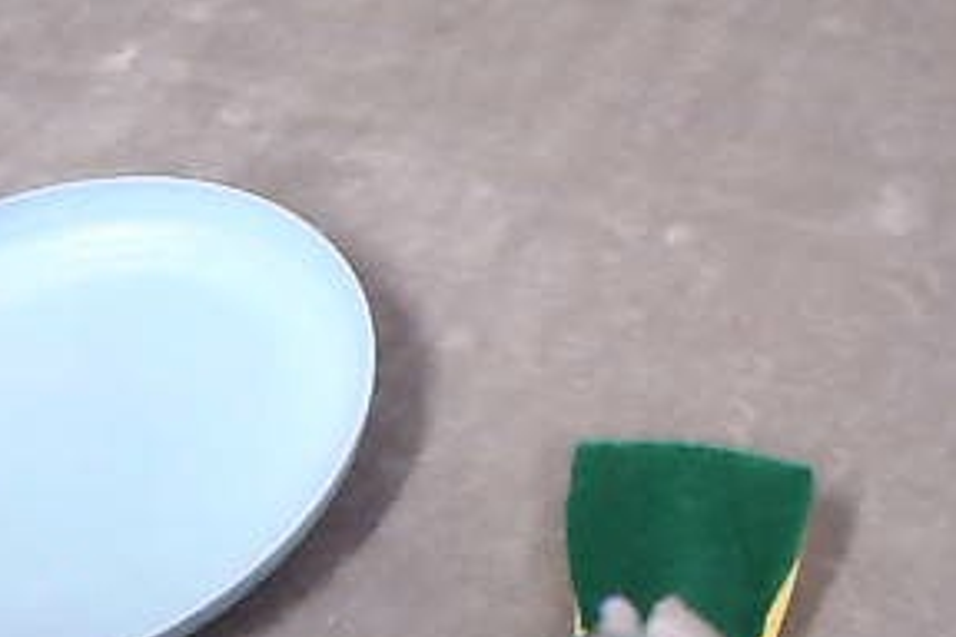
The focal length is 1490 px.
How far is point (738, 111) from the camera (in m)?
0.558
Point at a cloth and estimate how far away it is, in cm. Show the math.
Pixel: (688, 529)
Opposite edges: (566, 519), (797, 567)
Span in the image = √((797 − 566)² + (567 − 519)²) = 236 px
Real span ≈ 6.3 cm
Depth = focal length × real span / span in the image = 1490 × 6.3 / 236 = 39.8 cm
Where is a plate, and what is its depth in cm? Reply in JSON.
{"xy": [41, 429], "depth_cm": 47.1}
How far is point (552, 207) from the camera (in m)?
0.532
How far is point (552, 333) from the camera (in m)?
0.492
